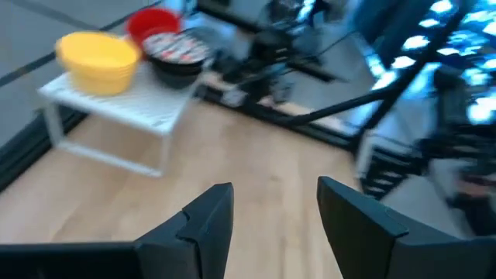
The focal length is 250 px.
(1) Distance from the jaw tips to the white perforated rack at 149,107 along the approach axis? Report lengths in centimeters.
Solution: 35.6 cm
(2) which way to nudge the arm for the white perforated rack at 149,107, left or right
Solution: Left
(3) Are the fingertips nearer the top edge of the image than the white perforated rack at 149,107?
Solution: No
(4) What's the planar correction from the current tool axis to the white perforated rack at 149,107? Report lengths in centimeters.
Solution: Left by 19.6 cm, then down by 4.1 cm
